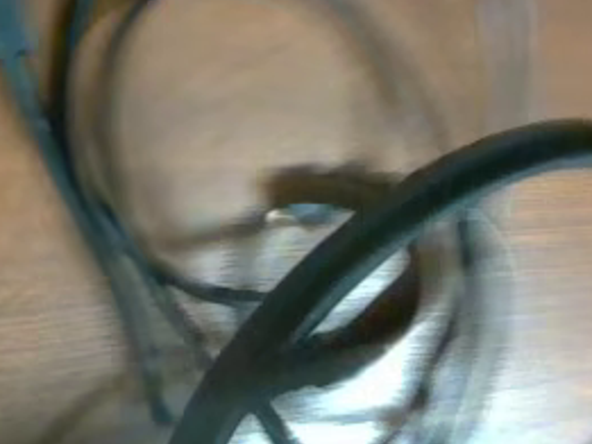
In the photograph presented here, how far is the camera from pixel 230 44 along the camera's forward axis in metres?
0.24

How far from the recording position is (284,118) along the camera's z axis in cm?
25.4

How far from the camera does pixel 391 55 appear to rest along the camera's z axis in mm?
272

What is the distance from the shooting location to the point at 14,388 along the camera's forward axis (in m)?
0.22

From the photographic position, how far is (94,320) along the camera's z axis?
22.9 centimetres

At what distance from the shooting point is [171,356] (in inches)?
9.65

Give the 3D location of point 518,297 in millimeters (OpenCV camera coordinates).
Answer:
(91, 32, 322)

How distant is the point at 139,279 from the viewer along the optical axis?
235 millimetres

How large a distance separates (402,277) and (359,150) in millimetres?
54

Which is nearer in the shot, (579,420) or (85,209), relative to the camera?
(85,209)

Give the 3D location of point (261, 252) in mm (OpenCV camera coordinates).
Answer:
(-12, 11, 257)

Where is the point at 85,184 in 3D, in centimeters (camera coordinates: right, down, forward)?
(-6.5, -1.2, 22.1)

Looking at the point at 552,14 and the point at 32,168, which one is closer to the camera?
the point at 32,168

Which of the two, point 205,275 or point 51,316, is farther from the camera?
point 205,275

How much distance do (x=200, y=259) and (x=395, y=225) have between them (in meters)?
0.15

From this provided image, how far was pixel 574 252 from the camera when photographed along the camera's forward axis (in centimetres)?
33.5

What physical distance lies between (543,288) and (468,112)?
3.45 inches

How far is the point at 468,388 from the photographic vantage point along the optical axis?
0.32 meters

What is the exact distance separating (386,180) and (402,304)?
5.0cm

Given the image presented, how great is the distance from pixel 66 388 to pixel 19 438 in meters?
0.02

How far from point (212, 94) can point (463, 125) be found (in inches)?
4.15

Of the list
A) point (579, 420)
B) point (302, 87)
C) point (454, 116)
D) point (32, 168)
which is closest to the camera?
point (32, 168)

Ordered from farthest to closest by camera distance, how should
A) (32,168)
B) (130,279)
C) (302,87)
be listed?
(302,87) > (130,279) > (32,168)
